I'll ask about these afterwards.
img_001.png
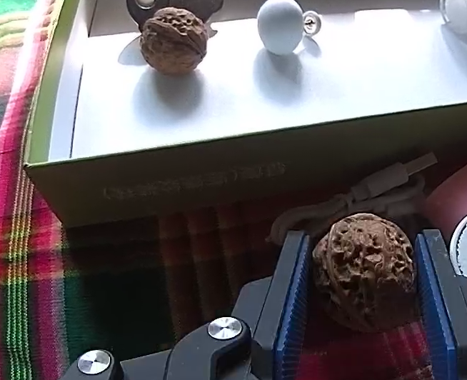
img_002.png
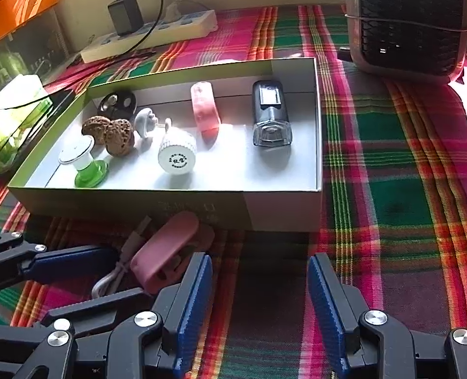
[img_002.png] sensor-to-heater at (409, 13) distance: 19.0 cm.
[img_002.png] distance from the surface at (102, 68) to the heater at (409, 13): 44.8 cm.
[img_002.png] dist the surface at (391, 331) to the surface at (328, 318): 2.0 cm.
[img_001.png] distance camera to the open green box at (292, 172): 14.1 cm.
